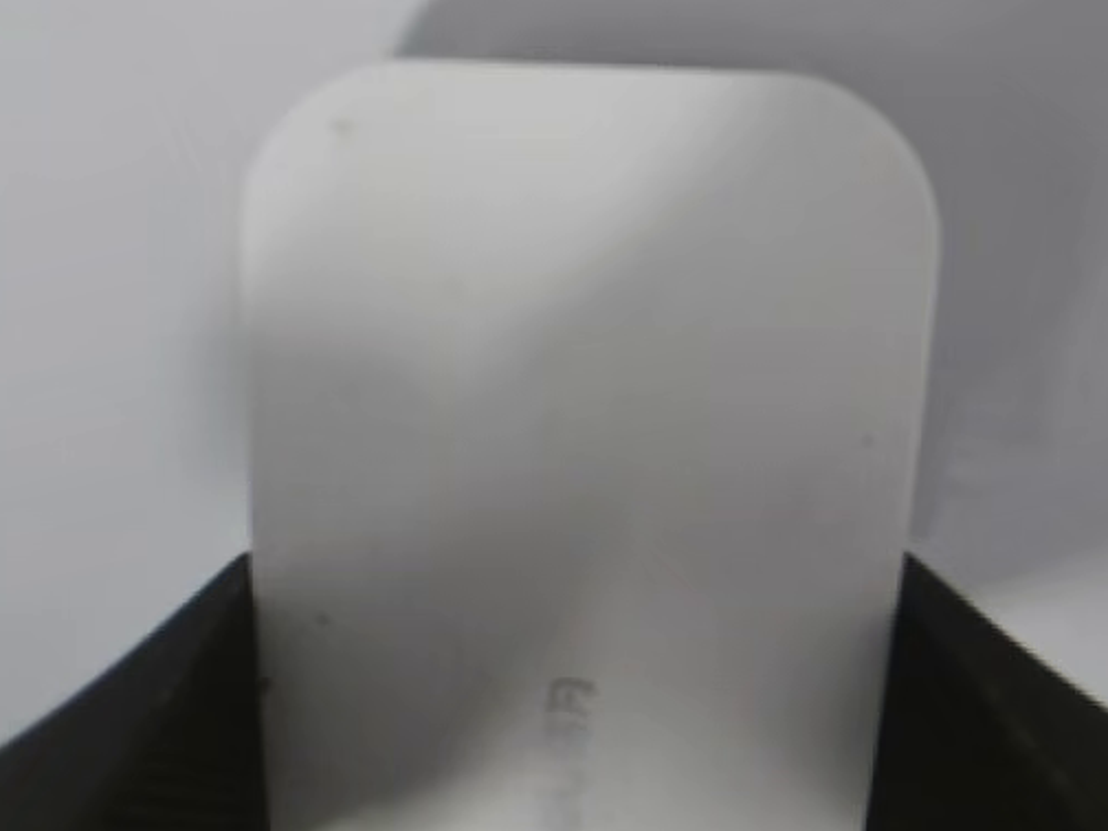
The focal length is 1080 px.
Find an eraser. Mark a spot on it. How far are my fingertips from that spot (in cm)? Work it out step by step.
Where the fingertips would meet: pixel (564, 617), depth ≈ 12.1 cm
Eraser: pixel (583, 453), depth ≈ 9.8 cm
Forward = object depth - fingertip depth = 9.8 - 12.1 = -2.3 cm
Right of the fingertips ≈ 0.2 cm
Down from the fingertips ≈ -2.0 cm
Total distance = √(forward² + right² + down²) = √((-2.3)² + 0.2² + (-2.0)²) = 3.1 cm
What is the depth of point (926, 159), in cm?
13.0
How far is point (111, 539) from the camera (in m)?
0.165
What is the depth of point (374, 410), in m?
0.098
